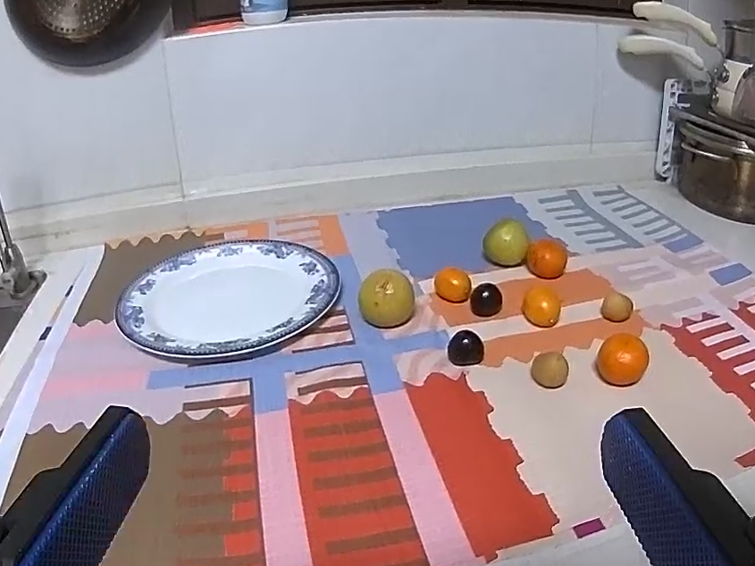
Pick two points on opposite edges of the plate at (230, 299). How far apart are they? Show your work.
Real size: about 21.4 cm
Edges: (118, 326), (338, 273)
Size in the image = sqrt((338 - 118)^2 + (326 - 273)^2) = 226 px
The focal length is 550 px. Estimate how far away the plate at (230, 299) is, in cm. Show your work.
Distance from the camera = focal length * real size / size in the image = 550 * 21.4 / 226 = 52.1 cm
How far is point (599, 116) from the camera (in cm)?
75.0
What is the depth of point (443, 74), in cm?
67.8
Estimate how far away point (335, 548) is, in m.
0.269
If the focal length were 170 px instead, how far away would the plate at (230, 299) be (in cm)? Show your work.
Distance from the camera = focal length * real size / size in the image = 170 * 21.4 / 226 = 16.1 cm
